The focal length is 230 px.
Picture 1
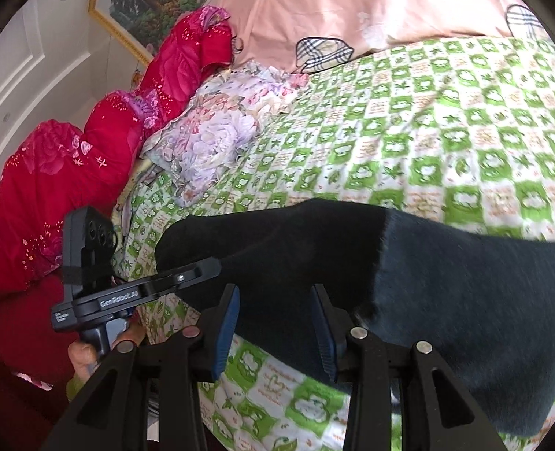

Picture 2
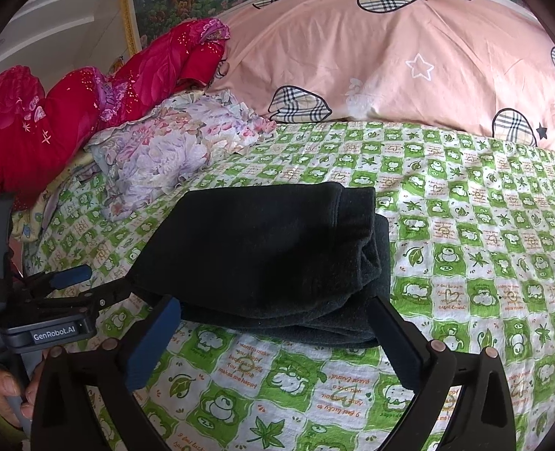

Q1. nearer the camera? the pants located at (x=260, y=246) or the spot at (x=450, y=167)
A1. The pants located at (x=260, y=246)

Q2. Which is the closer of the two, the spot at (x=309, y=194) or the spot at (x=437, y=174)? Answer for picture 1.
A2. The spot at (x=437, y=174)

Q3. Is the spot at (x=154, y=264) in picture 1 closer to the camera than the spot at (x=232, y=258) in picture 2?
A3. No

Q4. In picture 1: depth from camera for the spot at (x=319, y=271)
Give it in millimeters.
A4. Roughly 183 millimetres

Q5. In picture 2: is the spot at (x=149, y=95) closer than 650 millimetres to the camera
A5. Yes

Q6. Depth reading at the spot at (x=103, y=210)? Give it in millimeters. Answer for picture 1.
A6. Roughly 393 millimetres

